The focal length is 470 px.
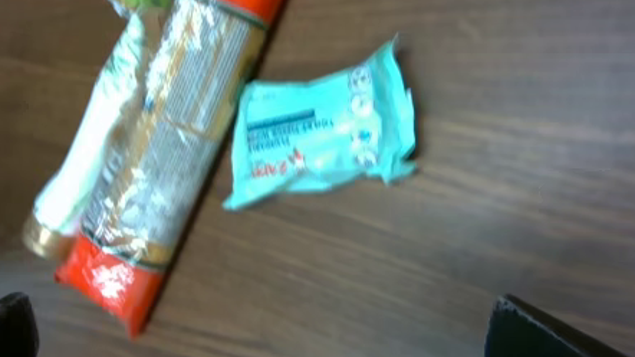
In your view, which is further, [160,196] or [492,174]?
[160,196]

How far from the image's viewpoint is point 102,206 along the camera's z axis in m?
0.307

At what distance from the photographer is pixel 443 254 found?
267mm

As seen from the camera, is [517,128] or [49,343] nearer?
[517,128]

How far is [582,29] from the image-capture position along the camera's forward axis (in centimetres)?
24.5

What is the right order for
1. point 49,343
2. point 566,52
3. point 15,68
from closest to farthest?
point 566,52, point 49,343, point 15,68

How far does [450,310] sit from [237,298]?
0.135 meters

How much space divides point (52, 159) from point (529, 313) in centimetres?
41.9

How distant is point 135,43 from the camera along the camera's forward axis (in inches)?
11.18

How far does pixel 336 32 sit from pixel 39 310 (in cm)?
35.2

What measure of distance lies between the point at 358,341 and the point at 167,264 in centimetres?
14.3

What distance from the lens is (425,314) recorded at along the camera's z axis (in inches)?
10.62

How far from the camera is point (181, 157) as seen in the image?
29.8 centimetres

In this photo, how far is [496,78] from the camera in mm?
259

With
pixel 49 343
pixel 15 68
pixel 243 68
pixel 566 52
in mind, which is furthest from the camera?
pixel 15 68

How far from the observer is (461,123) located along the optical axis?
10.44 inches

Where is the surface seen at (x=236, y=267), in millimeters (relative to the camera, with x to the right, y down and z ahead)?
(-56, 60, 318)

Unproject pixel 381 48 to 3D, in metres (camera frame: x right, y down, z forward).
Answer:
(0.038, -0.079, 0.284)

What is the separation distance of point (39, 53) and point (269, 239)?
303 mm

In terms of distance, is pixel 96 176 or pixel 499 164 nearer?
pixel 499 164

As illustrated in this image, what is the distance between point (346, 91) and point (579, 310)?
155 millimetres

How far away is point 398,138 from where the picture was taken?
0.254 metres

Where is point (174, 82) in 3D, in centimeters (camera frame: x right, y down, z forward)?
(-9.2, -6.1, 28.7)
